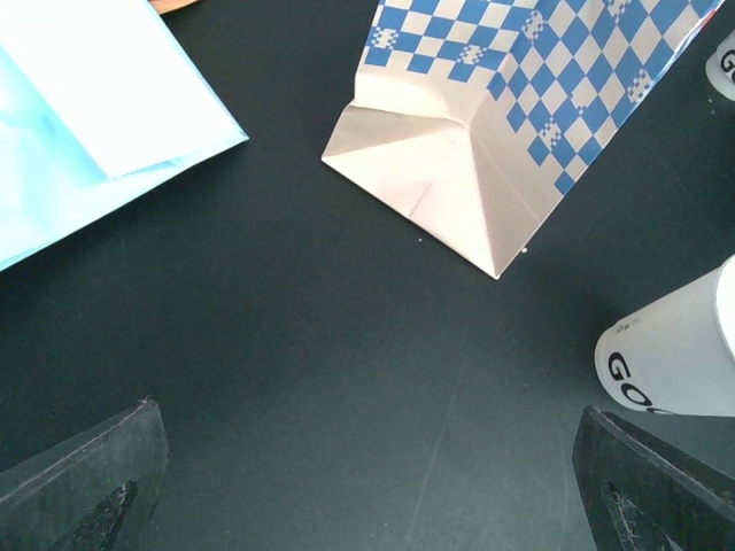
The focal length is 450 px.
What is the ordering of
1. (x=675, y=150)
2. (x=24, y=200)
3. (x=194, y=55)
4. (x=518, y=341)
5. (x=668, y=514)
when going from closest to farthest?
(x=668, y=514), (x=24, y=200), (x=518, y=341), (x=194, y=55), (x=675, y=150)

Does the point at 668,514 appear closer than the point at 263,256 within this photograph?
Yes

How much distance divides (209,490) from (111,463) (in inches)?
7.26

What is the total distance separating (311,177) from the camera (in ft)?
1.04

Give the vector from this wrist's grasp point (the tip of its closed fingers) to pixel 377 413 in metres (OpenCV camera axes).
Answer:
(0.004, 0.048, 0.173)

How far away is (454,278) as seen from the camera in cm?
31.0

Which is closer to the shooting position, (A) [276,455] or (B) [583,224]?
(A) [276,455]

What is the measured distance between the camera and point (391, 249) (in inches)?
12.14

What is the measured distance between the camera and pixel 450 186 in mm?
291

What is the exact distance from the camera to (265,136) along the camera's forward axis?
32.0 cm

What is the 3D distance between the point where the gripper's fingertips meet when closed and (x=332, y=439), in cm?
17.5

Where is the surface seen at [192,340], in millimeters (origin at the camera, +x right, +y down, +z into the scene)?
(-103, 36, 262)

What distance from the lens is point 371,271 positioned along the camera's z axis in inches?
11.80

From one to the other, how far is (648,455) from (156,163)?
0.27 meters

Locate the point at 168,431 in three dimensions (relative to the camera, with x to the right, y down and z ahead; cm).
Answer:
(-11.0, 8.3, 24.3)

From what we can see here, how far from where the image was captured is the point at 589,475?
0.292 ft

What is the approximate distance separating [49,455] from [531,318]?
0.29m

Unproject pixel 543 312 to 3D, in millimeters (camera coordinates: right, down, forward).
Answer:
(122, 24, 315)

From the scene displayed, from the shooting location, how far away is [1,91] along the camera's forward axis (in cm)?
24.7

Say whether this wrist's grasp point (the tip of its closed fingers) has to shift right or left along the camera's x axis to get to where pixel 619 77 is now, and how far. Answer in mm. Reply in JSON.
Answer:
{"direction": "right", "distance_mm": 98}

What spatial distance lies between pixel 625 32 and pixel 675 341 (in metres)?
0.16

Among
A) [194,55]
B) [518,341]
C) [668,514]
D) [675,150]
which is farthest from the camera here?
[675,150]

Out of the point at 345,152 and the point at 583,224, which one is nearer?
the point at 345,152

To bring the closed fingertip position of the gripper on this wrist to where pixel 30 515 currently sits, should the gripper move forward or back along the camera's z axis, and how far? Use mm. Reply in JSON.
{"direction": "back", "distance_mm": 36}

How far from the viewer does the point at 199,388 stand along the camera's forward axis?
0.25 metres

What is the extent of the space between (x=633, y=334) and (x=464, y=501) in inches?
5.62

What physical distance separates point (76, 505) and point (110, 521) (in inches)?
0.59
